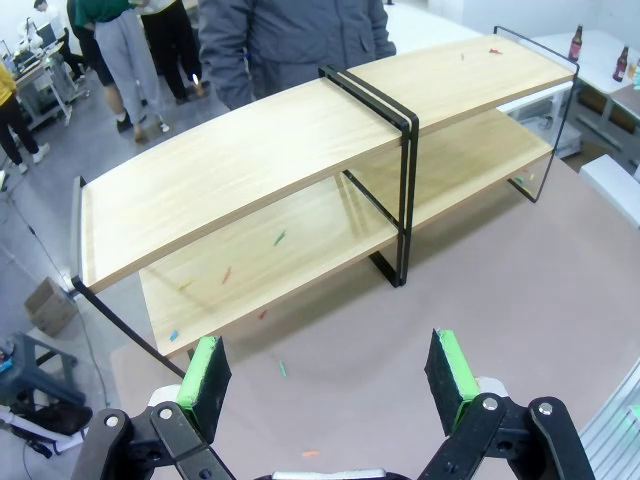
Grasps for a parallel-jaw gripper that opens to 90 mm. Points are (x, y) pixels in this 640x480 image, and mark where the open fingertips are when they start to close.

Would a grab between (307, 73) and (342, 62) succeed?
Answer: No

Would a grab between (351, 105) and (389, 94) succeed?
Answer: Yes

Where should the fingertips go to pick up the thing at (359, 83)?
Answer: [[345, 103], [391, 94]]

